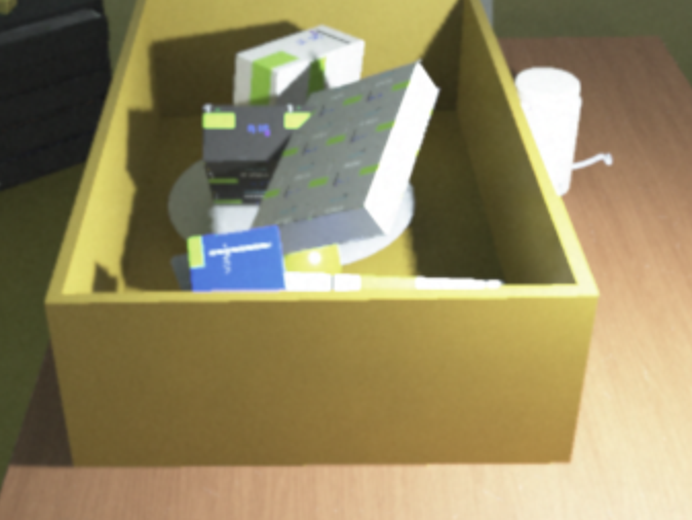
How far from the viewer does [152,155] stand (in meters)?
1.268

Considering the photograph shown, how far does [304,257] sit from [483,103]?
1.025 ft

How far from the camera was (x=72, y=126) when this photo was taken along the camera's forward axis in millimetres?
2812

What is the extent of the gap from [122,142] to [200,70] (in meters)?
0.286

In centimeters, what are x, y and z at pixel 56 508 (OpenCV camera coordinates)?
(-22.7, 19.4, 83.8)

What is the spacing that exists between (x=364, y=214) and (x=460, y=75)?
1.637ft

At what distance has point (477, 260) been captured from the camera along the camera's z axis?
110.4 centimetres

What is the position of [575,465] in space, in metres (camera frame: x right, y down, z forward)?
(0.182, 0.162, 0.888)

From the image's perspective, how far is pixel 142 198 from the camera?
1190 mm

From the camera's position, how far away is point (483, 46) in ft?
3.784

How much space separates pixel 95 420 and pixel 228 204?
36.9 cm

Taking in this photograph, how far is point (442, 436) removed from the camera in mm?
866

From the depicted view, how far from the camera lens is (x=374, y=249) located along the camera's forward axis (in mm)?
1089

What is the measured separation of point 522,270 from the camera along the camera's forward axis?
0.993 m
